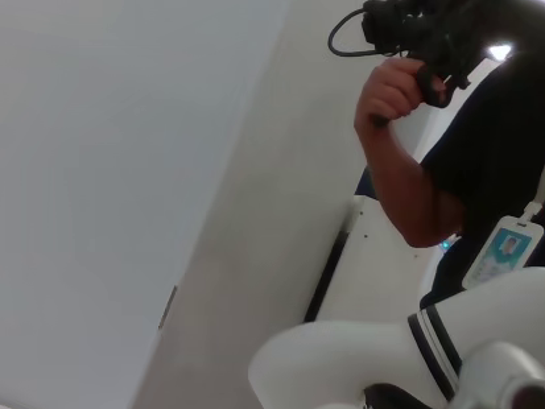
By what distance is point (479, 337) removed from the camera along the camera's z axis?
434 mm

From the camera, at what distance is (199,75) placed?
0.722 meters

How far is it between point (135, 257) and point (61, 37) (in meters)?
0.204

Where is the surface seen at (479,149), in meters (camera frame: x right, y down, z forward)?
(0.263, -0.069, 1.042)

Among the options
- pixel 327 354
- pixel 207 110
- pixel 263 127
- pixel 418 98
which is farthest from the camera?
pixel 263 127

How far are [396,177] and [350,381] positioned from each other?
0.642 m

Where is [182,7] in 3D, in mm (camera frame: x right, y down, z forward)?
(-80, -174, 717)

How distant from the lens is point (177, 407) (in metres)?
1.618

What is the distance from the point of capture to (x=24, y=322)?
0.712 metres

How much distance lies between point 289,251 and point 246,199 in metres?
0.155

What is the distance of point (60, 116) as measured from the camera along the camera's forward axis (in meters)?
0.708

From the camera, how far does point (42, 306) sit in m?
0.713

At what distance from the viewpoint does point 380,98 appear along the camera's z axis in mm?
996

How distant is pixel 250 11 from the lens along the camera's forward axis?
0.726 metres

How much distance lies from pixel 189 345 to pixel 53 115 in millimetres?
976

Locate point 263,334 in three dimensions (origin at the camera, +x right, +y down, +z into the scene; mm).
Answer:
(-19, 273, 1673)

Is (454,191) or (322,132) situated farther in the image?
(322,132)

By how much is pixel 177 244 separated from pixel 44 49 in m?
0.207

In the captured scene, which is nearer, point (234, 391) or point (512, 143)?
point (512, 143)

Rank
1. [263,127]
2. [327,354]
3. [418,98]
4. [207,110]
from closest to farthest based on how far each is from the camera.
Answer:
[327,354], [207,110], [418,98], [263,127]

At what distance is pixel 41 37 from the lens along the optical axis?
27.70 inches

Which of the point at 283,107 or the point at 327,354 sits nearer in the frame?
the point at 327,354

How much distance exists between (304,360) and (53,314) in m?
0.340
